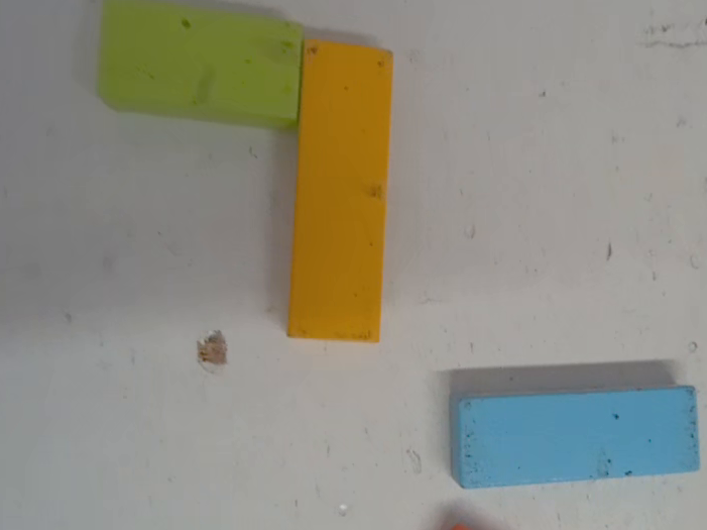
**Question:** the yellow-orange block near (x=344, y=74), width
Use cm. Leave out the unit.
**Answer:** 2.9

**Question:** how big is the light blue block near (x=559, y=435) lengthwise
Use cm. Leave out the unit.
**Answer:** 8.7

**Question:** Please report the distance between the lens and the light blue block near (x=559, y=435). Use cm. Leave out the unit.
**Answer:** 23.1

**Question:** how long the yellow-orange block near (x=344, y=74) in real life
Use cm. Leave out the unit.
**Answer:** 9.1

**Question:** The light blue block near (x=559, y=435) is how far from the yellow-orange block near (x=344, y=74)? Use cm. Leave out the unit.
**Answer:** 13.3

